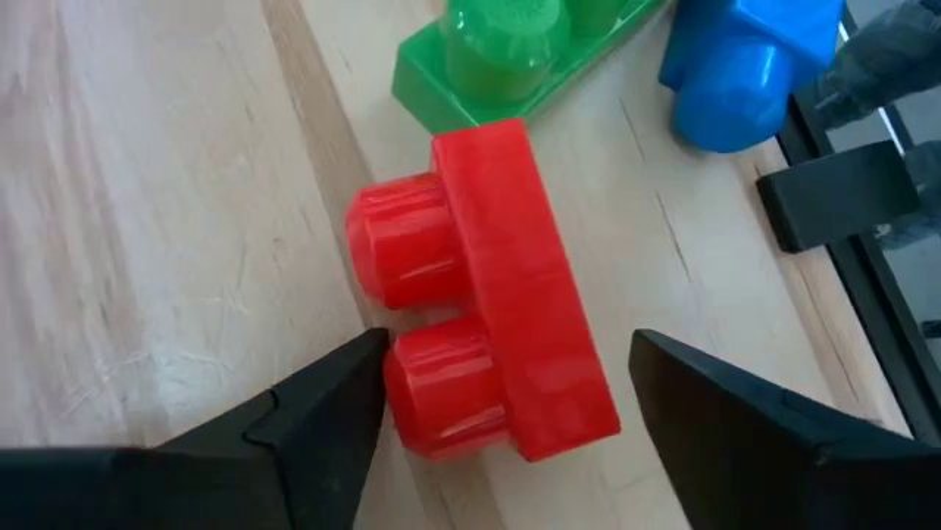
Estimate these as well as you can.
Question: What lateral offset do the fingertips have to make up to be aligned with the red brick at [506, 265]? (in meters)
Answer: 0.004 m to the left

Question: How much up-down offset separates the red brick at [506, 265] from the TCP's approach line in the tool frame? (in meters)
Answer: 0.028 m up

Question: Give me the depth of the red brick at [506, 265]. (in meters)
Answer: 0.081 m

